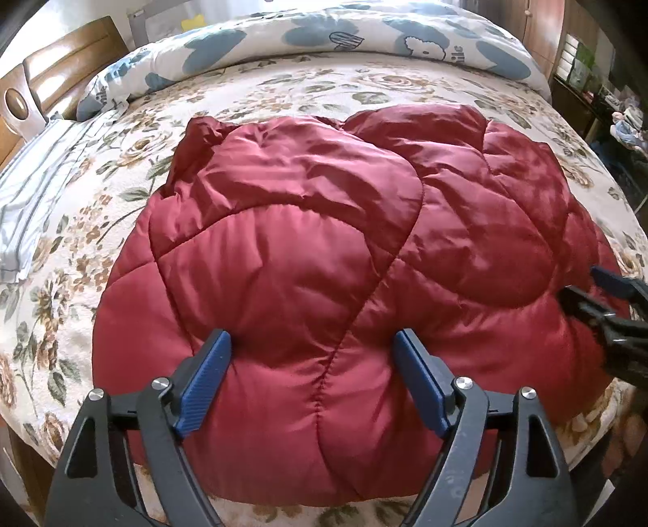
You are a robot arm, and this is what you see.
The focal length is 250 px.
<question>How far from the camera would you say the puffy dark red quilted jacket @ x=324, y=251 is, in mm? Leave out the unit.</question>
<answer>118</answer>
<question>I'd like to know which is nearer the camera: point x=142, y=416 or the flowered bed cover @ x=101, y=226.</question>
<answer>point x=142, y=416</answer>
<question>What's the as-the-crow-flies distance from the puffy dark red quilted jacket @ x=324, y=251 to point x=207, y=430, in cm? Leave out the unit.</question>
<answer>10.0</answer>
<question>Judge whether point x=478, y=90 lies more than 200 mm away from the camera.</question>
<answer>Yep</answer>
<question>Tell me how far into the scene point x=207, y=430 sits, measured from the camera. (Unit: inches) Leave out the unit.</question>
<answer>3.4</answer>
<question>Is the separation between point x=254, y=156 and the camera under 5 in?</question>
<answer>Nope</answer>
